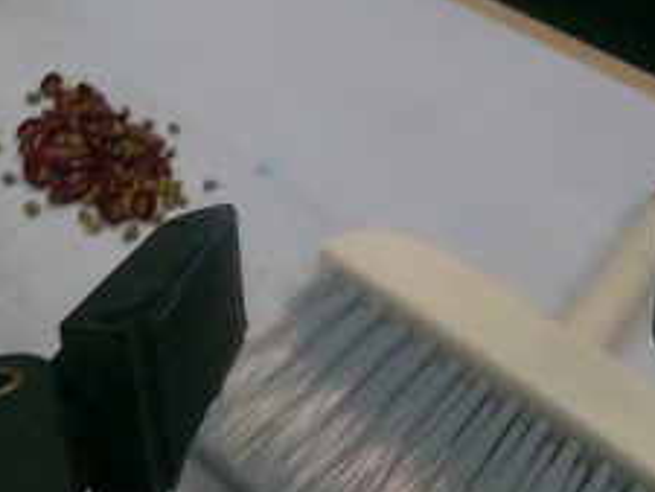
Prompt: I need to know which of the brush at (510, 417) and pixel (644, 289) is farther from the camera. Answer in a sentence.
Response: Pixel (644, 289), it's more distant.

Prompt: What's the depth to pixel (566, 199) (mm)? Answer in a sentence.
Response: The depth is 287 mm.

Prompt: Is pixel (310, 4) more distant from the camera than 200 mm?
Response: yes

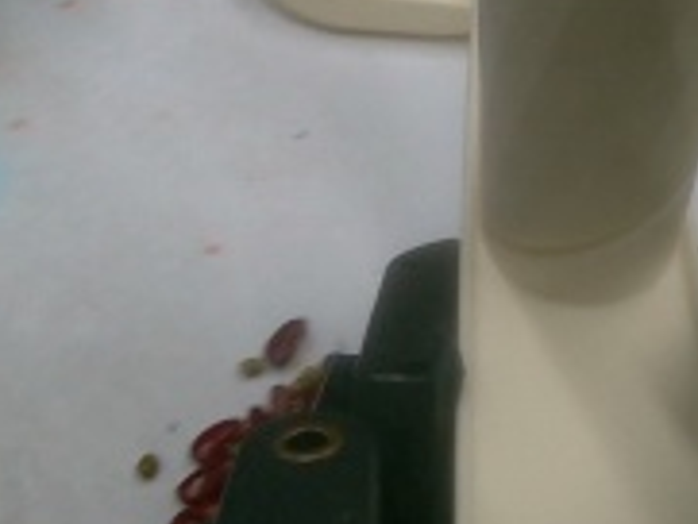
Prompt: I need to know which of pixel (67, 40) and pixel (1, 152) is farther from the camera. Answer in a sentence.
Response: Pixel (67, 40), it's more distant.

Prompt: What's the depth to pixel (86, 321) (mm)? Answer in a sentence.
Response: The depth is 223 mm.

Prompt: Is pixel (534, 391) more distant from the camera than 100 mm?
Response: no

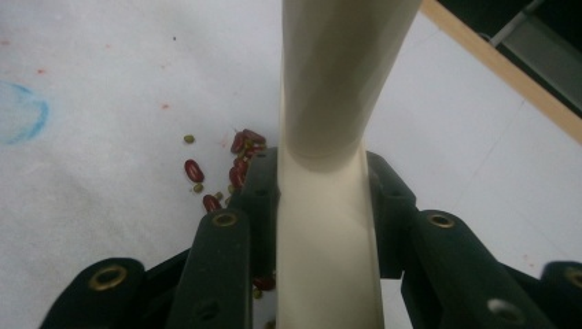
Prompt: I need to know which of pixel (298, 266) and pixel (72, 22) is farther from the camera. Answer in a sentence.
Response: Pixel (72, 22), it's more distant.

Prompt: What's the depth to the handle at (330, 170) (mm)? Answer in a sentence.
Response: The depth is 92 mm.

Prompt: Is pixel (520, 43) more distant from the camera than 3100 mm?
Response: no

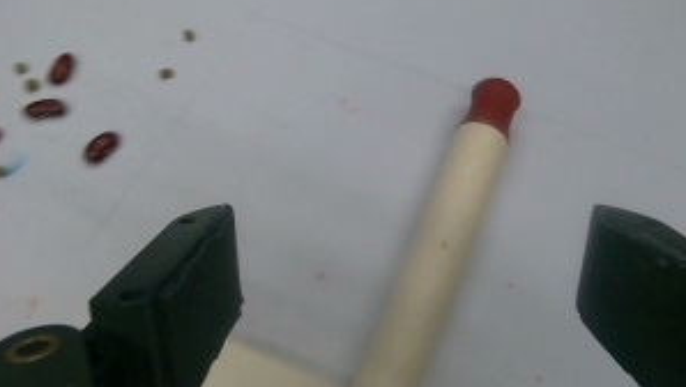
Prompt: I need to know which of the pale handle at (436, 249) and pixel (526, 58) is farther from the camera. Answer in a sentence.
Response: Pixel (526, 58), it's more distant.

Prompt: What's the depth to pixel (519, 141) (mm)? Answer in a sentence.
Response: The depth is 224 mm.

Prompt: Is pixel (357, 42) more distant from the camera than 400 mm?
Response: no

